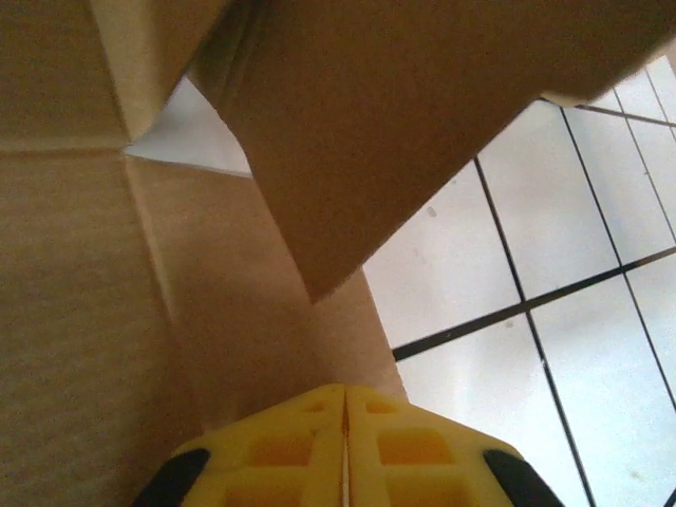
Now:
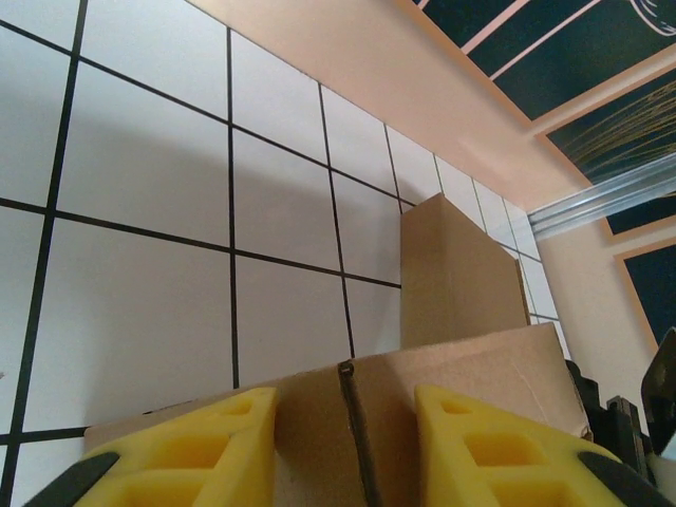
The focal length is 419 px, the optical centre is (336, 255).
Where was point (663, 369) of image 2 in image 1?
moved
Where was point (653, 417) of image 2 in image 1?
moved
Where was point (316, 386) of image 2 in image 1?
moved
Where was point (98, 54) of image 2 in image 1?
out of view
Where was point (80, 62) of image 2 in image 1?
out of view
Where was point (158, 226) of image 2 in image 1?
out of view
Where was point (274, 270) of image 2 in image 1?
out of view
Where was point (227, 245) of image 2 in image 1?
out of view
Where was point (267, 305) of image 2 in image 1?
out of view
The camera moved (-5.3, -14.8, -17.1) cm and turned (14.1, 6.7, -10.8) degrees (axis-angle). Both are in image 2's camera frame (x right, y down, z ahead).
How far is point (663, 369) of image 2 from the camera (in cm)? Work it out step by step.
In image 1: it moved, so can't triangulate
Depth by eye: about 18.6 cm
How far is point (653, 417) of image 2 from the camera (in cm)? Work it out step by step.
In image 1: it moved, so can't triangulate
Depth by eye: about 18.7 cm
